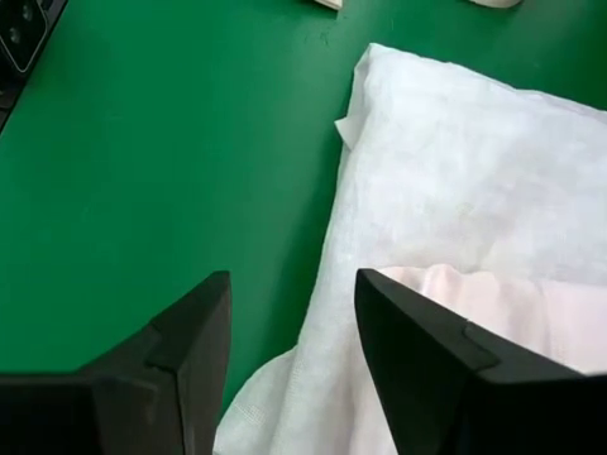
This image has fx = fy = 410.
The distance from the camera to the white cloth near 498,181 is 22.8cm.
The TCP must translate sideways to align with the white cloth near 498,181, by 12.8cm to the right.
